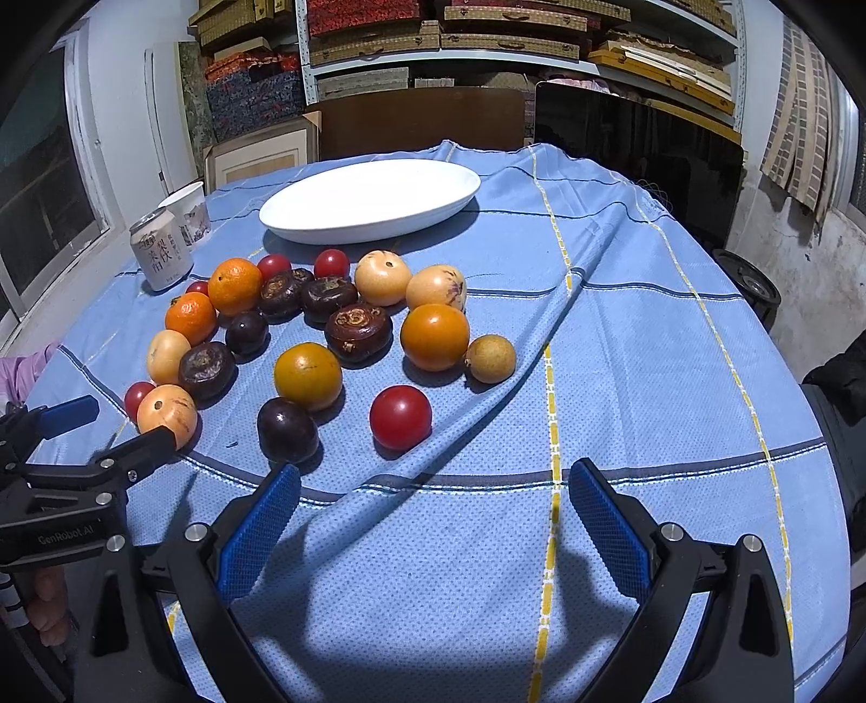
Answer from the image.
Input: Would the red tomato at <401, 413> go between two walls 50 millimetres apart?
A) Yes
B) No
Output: A
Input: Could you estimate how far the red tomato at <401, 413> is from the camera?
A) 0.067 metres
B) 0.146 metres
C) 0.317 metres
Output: B
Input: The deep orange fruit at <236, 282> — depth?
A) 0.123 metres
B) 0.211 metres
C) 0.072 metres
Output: B
